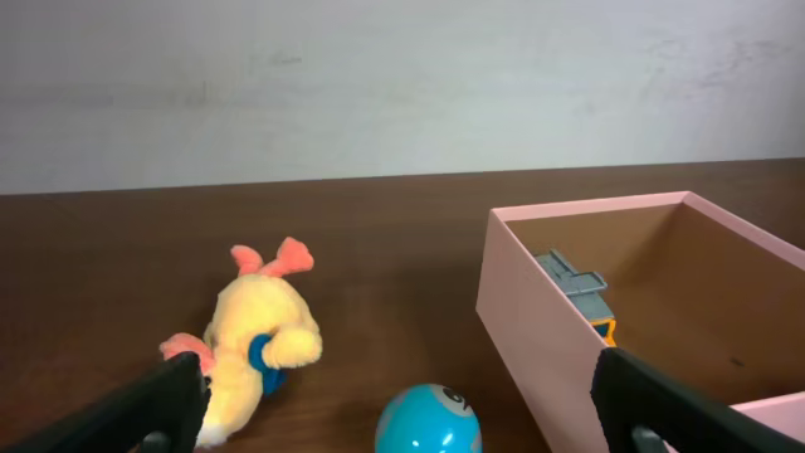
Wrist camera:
### After mirroring the image horizontally, which of the two has the larger x coordinate, the ball or the plush?
The plush

### From the camera's view, which way should the ball not be slid if it is meant to get closer to the plush sideways: left or right?
Right

